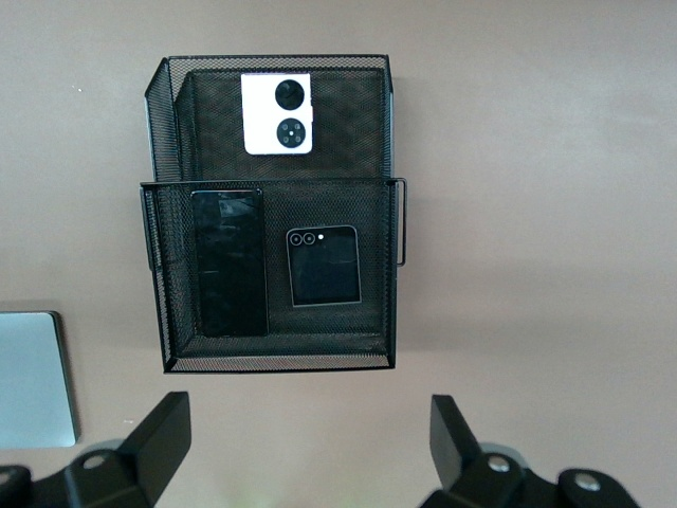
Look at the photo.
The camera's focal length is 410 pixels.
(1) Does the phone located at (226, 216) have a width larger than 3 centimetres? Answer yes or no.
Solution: yes
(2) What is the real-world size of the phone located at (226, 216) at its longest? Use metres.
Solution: Roughly 0.16 metres at its longest.
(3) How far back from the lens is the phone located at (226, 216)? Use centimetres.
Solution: Depth: 41 centimetres.
